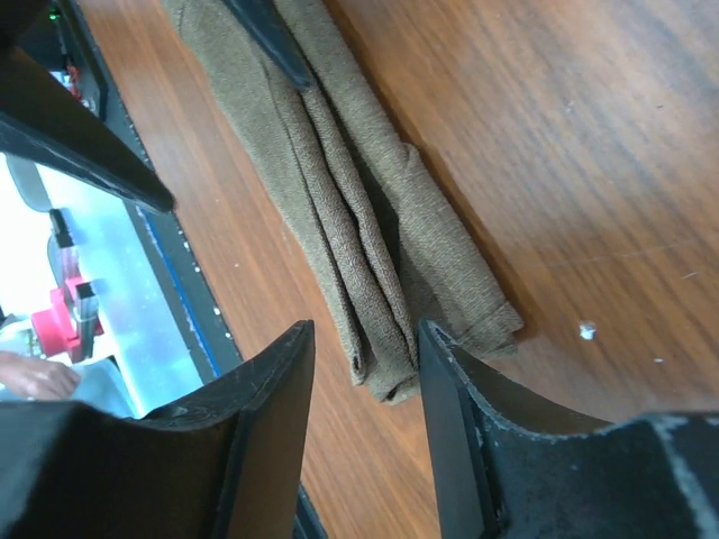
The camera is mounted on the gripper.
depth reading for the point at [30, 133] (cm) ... 12.8
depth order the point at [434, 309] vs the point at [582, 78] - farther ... point at [434, 309]
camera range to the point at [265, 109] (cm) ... 21.0
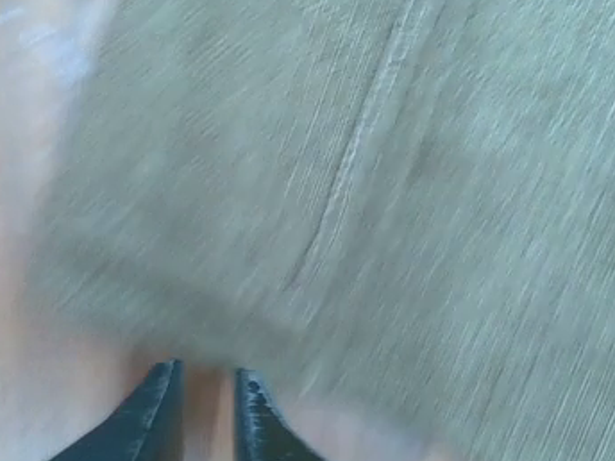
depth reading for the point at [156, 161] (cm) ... 16.9
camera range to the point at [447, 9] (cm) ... 17.6
